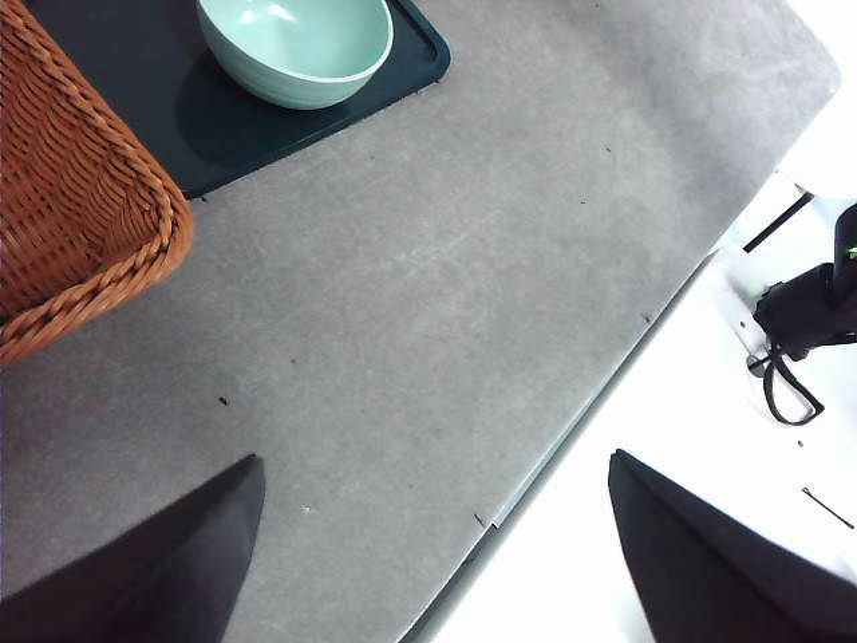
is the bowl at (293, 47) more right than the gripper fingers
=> no
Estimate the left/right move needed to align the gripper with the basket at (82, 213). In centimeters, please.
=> 18.0 centimeters to the left
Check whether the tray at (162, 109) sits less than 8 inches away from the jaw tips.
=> no
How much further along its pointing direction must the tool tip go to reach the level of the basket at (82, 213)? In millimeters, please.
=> 202 millimeters
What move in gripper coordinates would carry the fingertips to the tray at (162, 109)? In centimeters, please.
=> 16.6 centimeters to the left / 6.2 centimeters up / 28.1 centimeters forward
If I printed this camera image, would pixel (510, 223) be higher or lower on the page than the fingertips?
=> higher
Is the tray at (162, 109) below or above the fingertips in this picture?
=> above
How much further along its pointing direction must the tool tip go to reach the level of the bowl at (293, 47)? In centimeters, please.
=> 36.0 centimeters
